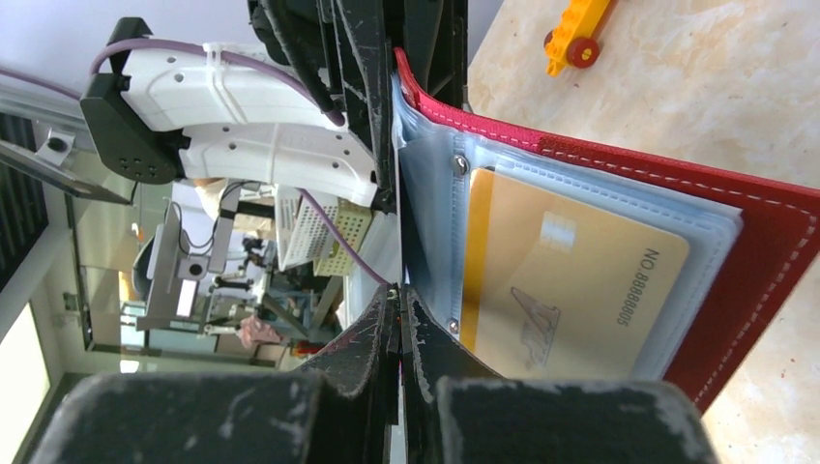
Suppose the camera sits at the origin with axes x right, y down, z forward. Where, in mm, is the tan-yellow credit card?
(43, 9, 110)
